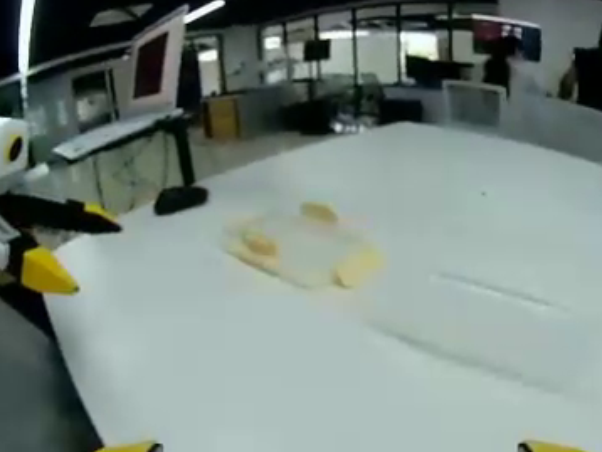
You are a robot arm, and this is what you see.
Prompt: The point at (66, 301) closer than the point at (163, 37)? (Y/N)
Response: Y

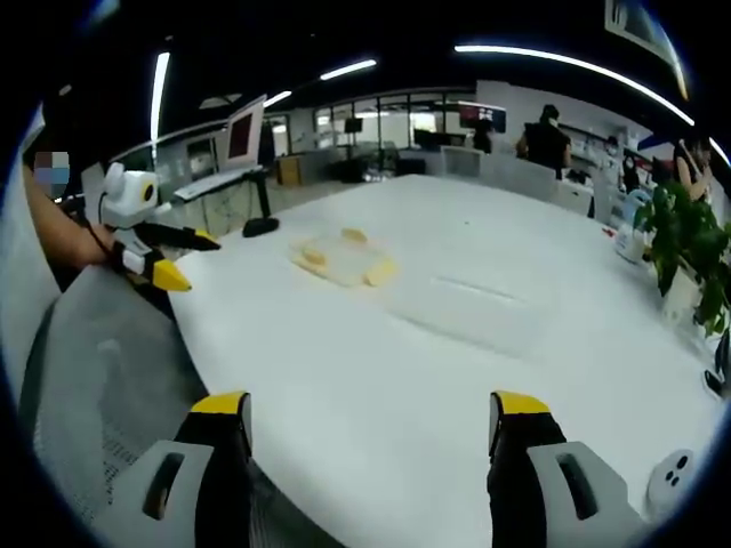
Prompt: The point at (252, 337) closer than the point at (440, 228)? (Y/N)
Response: Y

